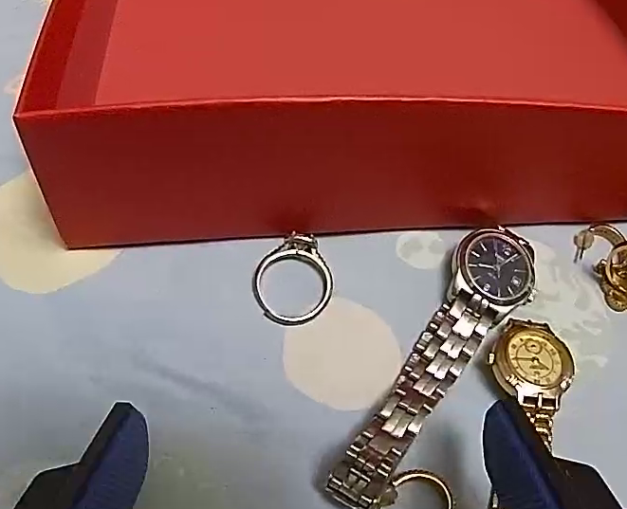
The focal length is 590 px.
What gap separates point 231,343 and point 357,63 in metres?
0.12

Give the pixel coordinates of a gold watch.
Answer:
[525, 386]

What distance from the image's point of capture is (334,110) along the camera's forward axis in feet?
0.42

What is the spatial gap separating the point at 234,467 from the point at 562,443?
8.1 cm

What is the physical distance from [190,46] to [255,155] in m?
0.09

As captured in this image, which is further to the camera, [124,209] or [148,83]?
[148,83]

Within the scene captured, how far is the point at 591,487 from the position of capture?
83mm

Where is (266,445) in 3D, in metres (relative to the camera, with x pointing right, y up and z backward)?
(-0.011, -0.043, -0.129)

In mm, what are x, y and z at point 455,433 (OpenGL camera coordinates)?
(34, -43, -134)

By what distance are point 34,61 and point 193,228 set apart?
0.06 meters

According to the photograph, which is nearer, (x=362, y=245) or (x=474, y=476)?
(x=474, y=476)

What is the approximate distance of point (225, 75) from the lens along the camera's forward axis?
0.20m

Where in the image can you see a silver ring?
(294, 281)

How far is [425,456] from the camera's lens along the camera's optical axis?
0.429 feet

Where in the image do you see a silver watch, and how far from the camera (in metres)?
(434, 357), 0.143 metres

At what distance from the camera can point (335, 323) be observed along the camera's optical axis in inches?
5.86

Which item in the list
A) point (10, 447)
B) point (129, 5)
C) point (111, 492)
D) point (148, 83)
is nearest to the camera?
point (111, 492)

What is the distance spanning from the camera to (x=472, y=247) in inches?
6.22

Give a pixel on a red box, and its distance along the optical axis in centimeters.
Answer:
[392,172], 14.9 centimeters

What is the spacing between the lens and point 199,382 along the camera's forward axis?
0.447 feet

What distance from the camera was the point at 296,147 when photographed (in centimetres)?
13.7
